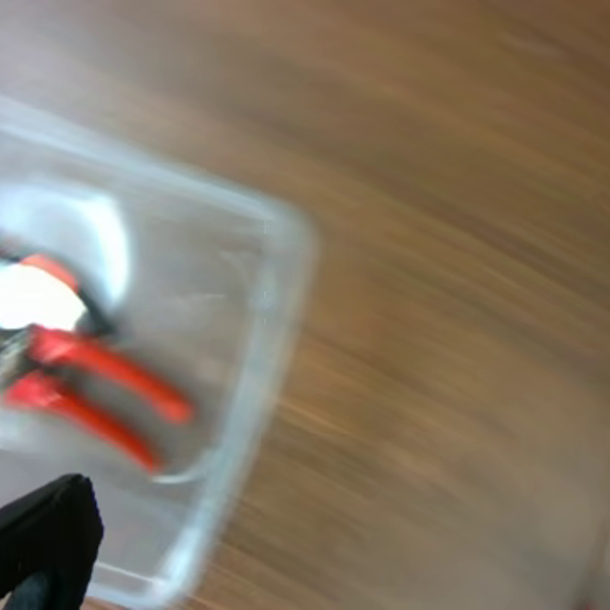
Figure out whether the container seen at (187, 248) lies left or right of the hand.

left

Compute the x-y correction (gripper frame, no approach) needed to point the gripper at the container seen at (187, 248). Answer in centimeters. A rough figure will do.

11 cm to the left, 4 cm down

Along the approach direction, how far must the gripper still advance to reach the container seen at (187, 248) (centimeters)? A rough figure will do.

25 cm

